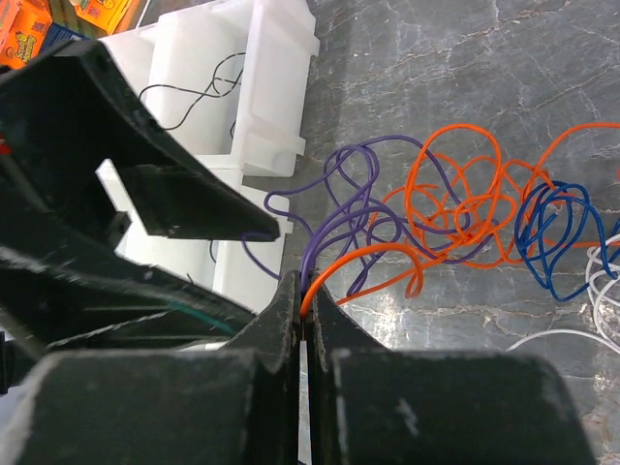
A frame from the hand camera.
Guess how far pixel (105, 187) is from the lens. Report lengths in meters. 0.193 meters
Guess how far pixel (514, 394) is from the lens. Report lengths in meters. 0.031 meters
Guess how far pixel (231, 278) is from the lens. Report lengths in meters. 0.275 meters
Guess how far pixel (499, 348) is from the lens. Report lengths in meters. 0.236 meters
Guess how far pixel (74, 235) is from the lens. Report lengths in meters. 0.125 meters
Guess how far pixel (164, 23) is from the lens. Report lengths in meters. 0.339 meters
